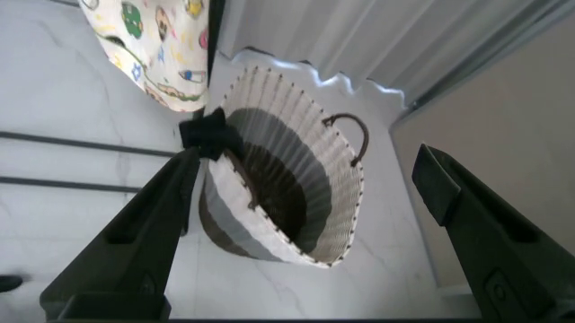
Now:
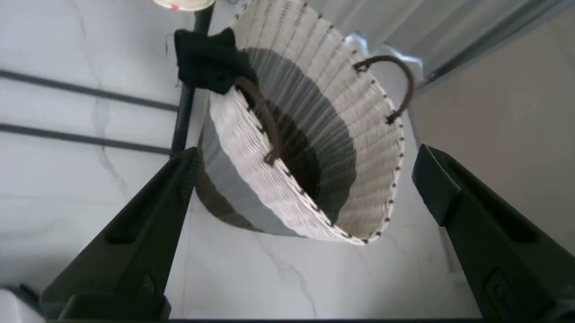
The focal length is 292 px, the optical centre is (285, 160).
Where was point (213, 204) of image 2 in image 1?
[216, 237]
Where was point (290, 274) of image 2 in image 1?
[286, 294]
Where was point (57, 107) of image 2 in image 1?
[89, 163]
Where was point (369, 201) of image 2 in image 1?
[338, 231]
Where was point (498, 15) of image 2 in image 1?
[464, 52]
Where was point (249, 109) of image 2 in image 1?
[235, 170]
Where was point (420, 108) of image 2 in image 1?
[403, 136]
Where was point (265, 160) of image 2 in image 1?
[249, 206]
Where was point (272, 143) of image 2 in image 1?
[252, 195]
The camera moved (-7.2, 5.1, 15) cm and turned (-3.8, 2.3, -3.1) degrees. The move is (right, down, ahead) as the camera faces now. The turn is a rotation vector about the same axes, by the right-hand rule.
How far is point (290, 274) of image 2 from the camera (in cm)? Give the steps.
Match in image 1: (286, 294)
Lens distortion: small
Without the rotation = (286, 294) rotated by (3.8, -2.3, 3.1) degrees = (268, 271)
Parallax in x = 268 - 290 = -22 px
Pixels from centre = 268 - 285 = -17 px
Depth = (focal length * move right - pixels from centre * move ahead) / parallax = (292 * (-7.2) - (-17) * 15) / (-22) = (-2102.4 - (-255)) / (-22) = -1847.4 / (-22) = 84.0 cm
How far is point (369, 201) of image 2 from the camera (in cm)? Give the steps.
Match in image 1: (338, 231)
Lens distortion: small
Without the rotation = (338, 231) rotated by (3.8, -2.3, 3.1) degrees = (322, 213)
Parallax in x = 322 - 369 = -47 px
Pixels from centre = 322 - 285 = 37 px
Depth = (focal length * move right - pixels from centre * move ahead) / parallax = (292 * (-7.2) - 37 * 15) / (-47) = (-2102.4 - 555) / (-47) = -2657.4 / (-47) = 56.5 cm
